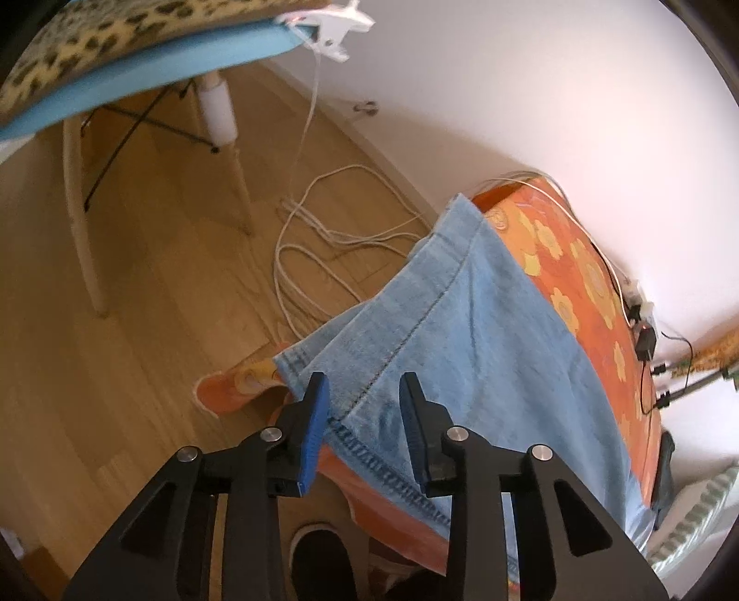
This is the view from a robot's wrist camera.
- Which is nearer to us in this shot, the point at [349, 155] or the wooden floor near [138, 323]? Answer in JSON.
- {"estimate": "wooden floor near [138, 323]"}
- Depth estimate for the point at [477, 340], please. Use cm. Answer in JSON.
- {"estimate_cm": 17.6}
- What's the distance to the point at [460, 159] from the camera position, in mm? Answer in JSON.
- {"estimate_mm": 613}
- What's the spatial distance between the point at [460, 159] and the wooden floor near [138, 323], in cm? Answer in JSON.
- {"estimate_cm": 80.1}
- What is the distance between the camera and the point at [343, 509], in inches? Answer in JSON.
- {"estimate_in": 16.8}
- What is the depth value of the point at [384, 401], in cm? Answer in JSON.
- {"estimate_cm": 13.2}
